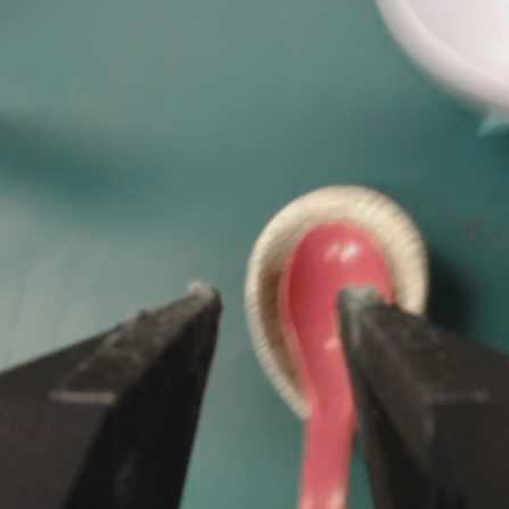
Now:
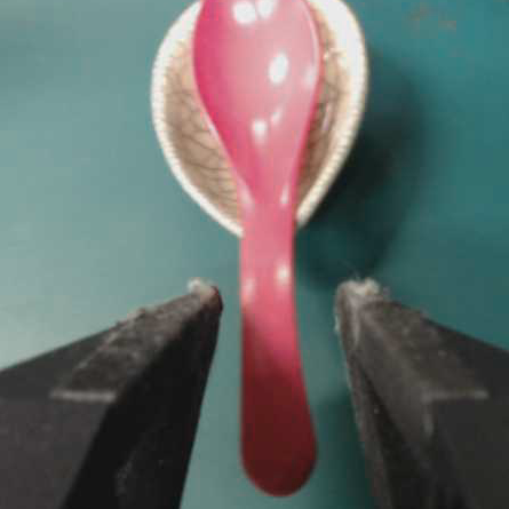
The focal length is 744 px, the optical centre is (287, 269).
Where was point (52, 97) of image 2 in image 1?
[160, 235]
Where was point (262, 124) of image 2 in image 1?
[336, 341]
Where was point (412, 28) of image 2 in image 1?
[472, 236]
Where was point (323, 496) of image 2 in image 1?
out of view
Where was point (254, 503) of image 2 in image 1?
out of view
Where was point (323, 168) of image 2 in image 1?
hidden
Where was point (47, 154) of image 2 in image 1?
[151, 290]
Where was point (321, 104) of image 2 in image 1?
hidden
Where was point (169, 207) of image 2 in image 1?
[248, 362]
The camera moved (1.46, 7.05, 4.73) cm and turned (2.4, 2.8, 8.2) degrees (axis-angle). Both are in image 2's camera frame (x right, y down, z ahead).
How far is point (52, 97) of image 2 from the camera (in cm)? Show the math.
Same point in image 1: (160, 235)
Lens distortion: small
With the camera's turn undone = (160, 235) rotated by (-2.4, -2.8, -8.2) degrees = (121, 287)
Shift in y = 287 − 97 = 190 px
Pixels from centre = 287 − 269 = 18 px
Depth = (focal length × move down − pixels from centre × move ahead) / shift = (744 × 7.05 − 18 × 4.73) / 190 = (5245.2 − 85.14) / 190 = 5160.06 / 190 = 27.2 cm
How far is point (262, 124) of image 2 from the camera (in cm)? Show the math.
Same point in image 1: (336, 341)
Lens distortion: small
With the camera's turn undone = (336, 341) rotated by (-2.4, -2.8, -8.2) degrees = (312, 367)
Shift in y = 367 − 124 = 243 px
Pixels from centre = 367 − 269 = 98 px
Depth = (focal length × move down − pixels from centre × move ahead) / shift = (744 × 7.05 − 98 × 4.73) / 243 = (5245.2 − 463.54) / 243 = 4781.66 / 243 = 19.7 cm
